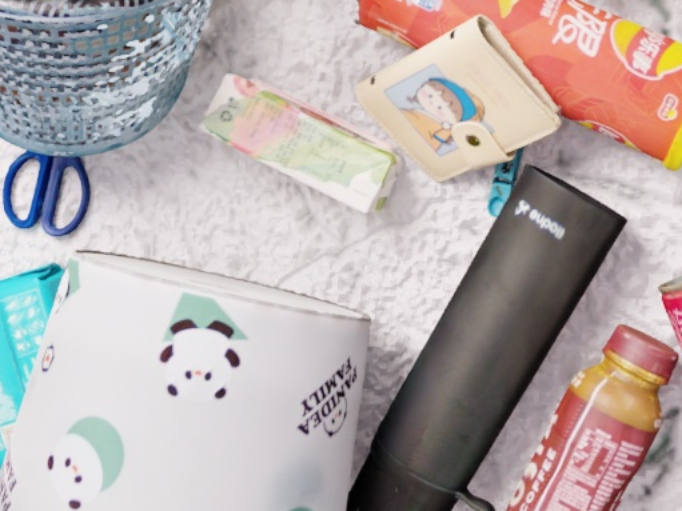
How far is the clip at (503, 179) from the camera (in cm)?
76.2
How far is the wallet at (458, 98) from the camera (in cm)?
73.4
